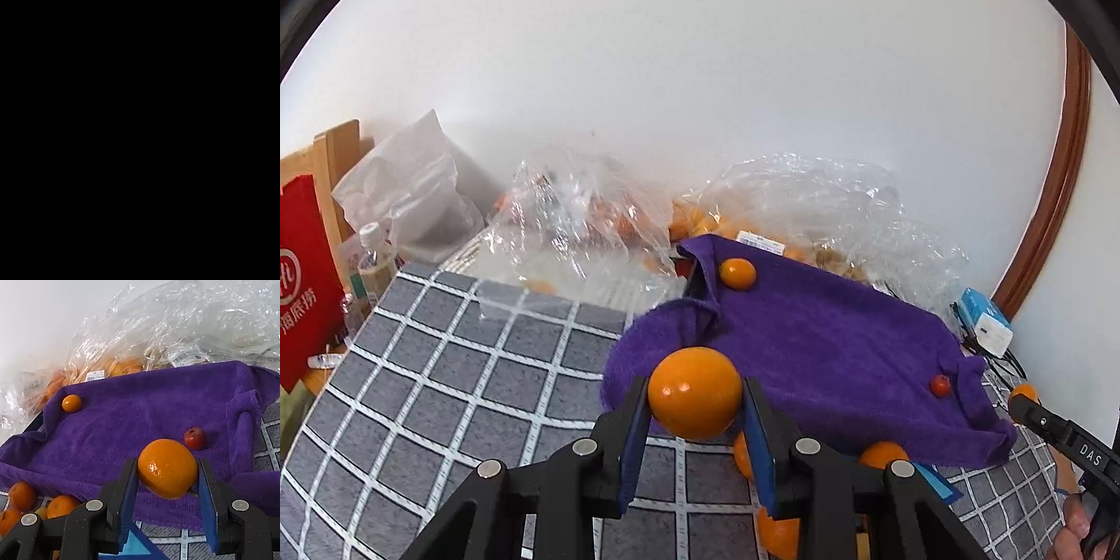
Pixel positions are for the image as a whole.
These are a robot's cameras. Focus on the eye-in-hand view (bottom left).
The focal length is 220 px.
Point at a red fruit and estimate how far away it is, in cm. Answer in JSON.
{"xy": [194, 438], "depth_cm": 21.2}
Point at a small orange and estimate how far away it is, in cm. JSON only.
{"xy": [71, 403], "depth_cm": 35.5}
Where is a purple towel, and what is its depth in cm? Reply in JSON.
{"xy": [135, 412], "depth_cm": 30.9}
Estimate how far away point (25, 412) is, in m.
0.36
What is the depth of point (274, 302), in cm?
30.5
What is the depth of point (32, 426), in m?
0.32
